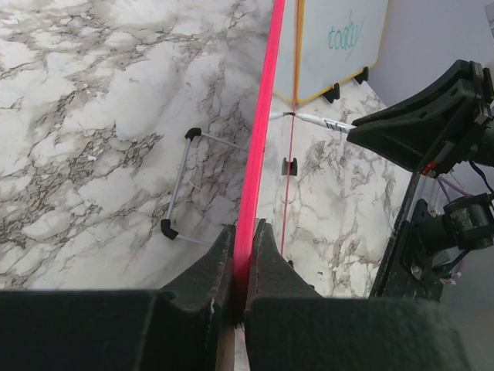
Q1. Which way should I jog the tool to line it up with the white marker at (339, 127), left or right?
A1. Right, as far as I can tell.

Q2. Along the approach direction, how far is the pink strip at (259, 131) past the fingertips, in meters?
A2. 0.024 meters or so.

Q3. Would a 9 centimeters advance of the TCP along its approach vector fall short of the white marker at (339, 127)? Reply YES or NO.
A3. YES

